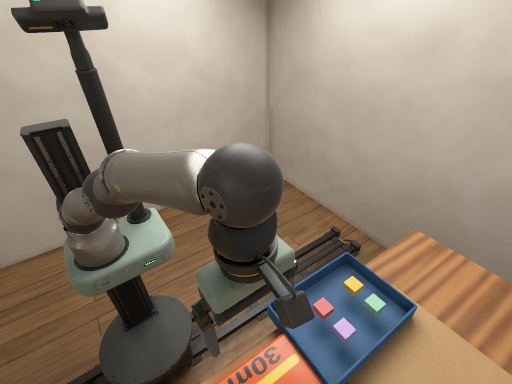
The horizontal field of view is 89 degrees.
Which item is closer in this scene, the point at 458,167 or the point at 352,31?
the point at 458,167

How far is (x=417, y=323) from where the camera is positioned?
27.74 inches

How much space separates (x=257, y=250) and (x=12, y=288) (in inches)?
90.53

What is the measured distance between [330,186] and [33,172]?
217.6 cm

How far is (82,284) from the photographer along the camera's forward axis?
784 mm

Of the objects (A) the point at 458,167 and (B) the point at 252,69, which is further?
(B) the point at 252,69

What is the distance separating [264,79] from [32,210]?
6.876 ft

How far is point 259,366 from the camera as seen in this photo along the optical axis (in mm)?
599

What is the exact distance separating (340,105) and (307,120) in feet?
1.218

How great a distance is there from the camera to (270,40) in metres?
2.242

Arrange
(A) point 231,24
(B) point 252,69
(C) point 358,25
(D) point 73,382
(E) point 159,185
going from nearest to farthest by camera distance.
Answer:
(E) point 159,185 → (D) point 73,382 → (C) point 358,25 → (A) point 231,24 → (B) point 252,69

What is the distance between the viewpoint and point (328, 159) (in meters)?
2.146

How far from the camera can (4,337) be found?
1486 mm

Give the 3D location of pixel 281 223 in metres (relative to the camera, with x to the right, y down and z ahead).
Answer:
(0.216, 0.267, 2.218)

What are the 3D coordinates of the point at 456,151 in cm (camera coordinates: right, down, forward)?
(104.3, -21.1, 136.0)

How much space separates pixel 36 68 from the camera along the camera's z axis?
1.516 m

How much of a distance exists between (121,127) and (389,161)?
1884mm

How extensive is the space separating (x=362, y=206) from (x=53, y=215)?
231.8cm

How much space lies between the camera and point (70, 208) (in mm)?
623

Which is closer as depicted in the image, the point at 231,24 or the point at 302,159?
the point at 231,24

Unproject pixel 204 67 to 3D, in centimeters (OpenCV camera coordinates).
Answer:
(-40.4, -97.6, 204.8)

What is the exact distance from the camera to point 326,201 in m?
2.343

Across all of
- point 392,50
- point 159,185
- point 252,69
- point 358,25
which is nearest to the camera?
point 159,185
